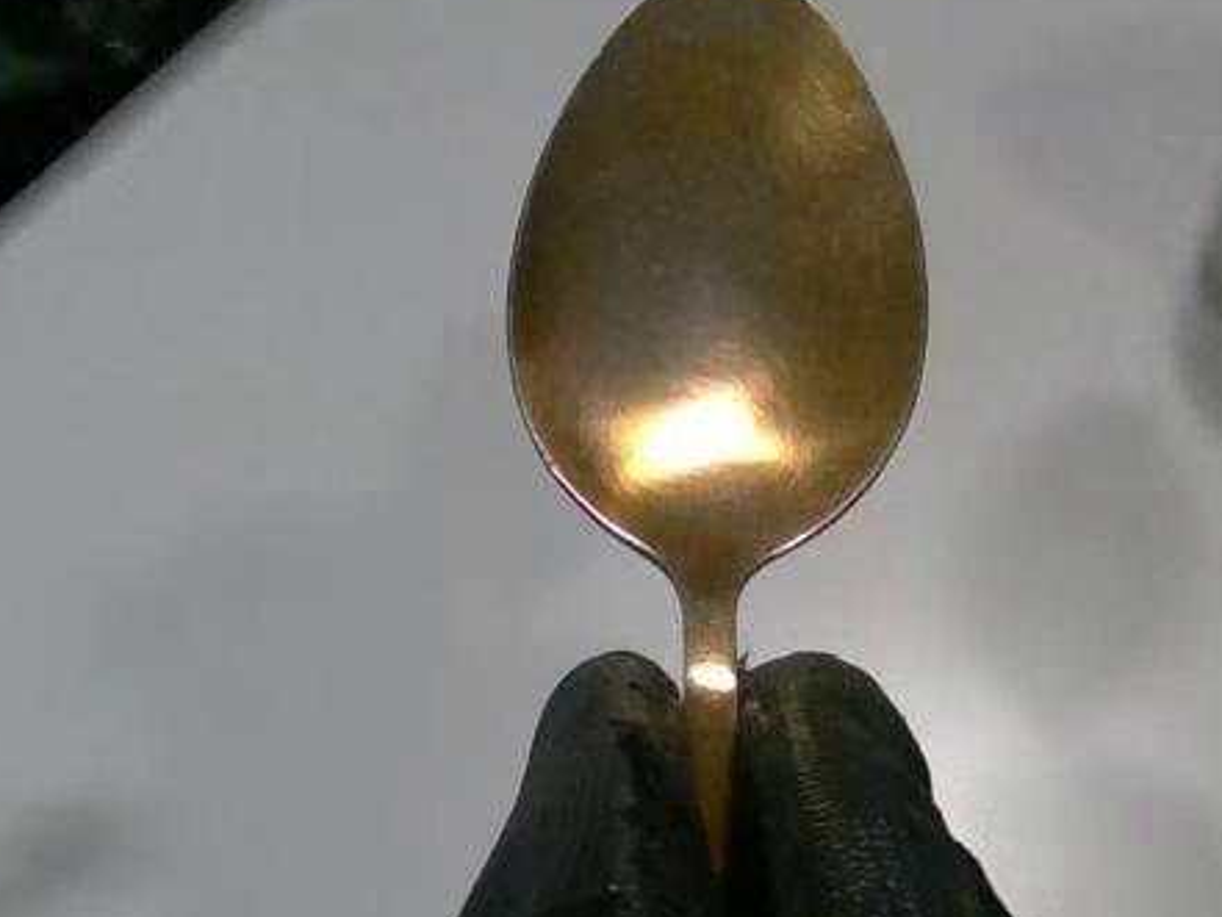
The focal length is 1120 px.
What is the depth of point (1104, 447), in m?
0.207
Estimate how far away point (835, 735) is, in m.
0.082
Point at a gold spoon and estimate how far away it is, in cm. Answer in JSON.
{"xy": [721, 295], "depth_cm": 11.6}
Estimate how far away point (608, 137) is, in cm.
11.9
